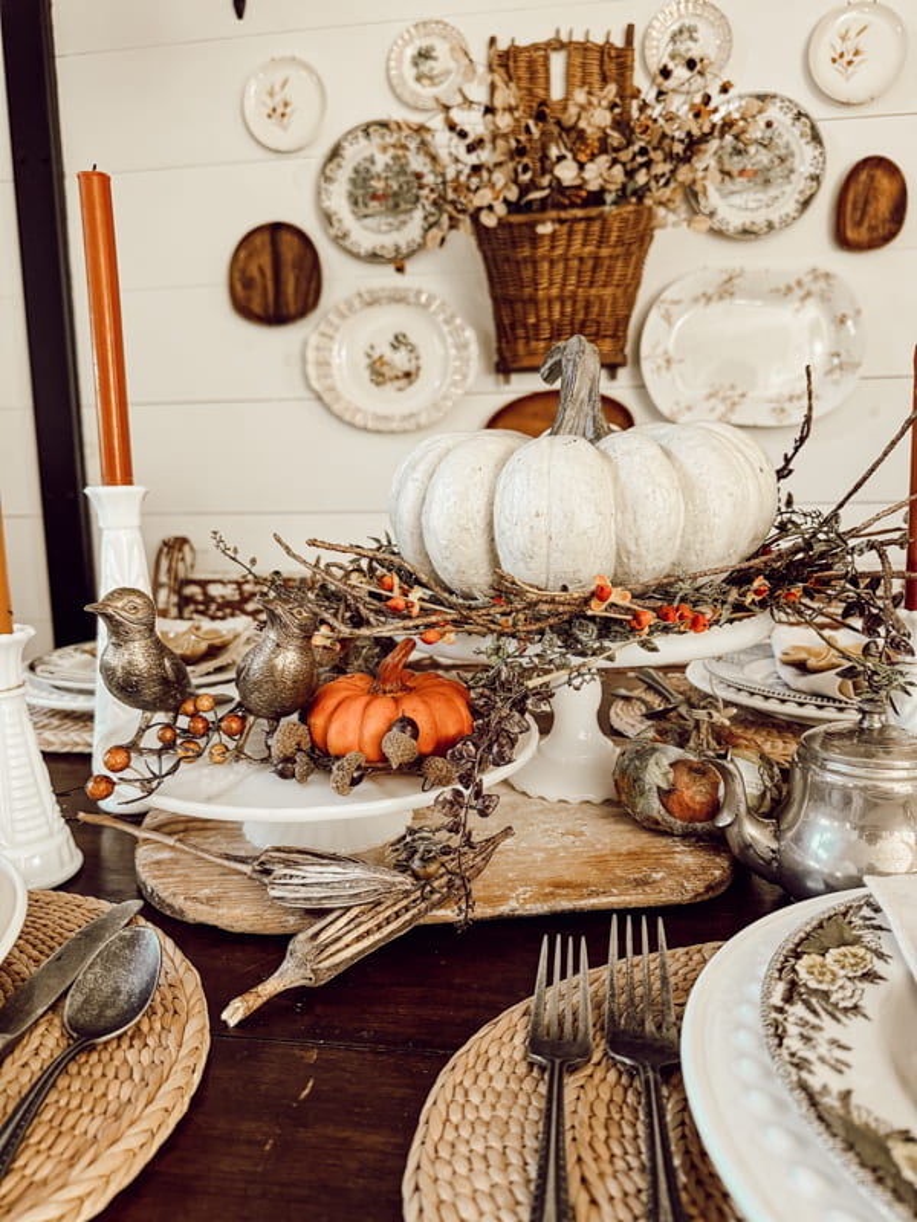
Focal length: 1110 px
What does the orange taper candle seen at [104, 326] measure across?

About 0.019 meters, judging by the image.

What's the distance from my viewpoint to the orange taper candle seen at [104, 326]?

Roughly 0.764 meters.

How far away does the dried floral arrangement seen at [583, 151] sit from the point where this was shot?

1.544 meters from the camera.

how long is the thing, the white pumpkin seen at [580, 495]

0.272 meters.

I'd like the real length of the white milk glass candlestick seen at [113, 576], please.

It measures roughly 0.229 meters.

